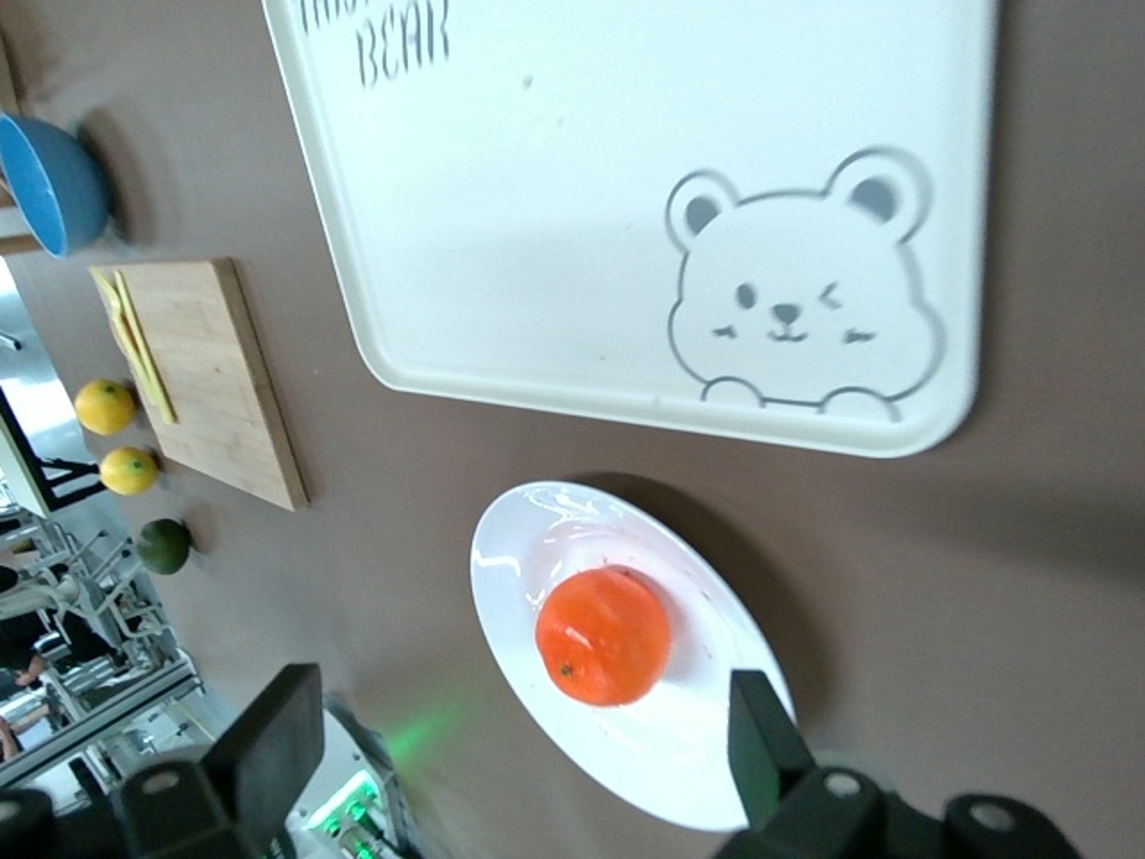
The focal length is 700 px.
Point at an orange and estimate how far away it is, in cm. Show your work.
Location: (603, 637)
Endpoints: (535, 637), (673, 637)
Apparent size = 673 - 535 = 138 px
Real size ≈ 7.4 cm
Depth = focal length · real size / apparent size = 700 · 7.4 / 138 = 37.5 cm
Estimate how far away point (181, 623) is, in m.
1.236
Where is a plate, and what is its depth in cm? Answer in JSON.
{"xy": [537, 552], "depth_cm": 42.1}
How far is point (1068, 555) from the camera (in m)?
0.245
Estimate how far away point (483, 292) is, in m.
0.386
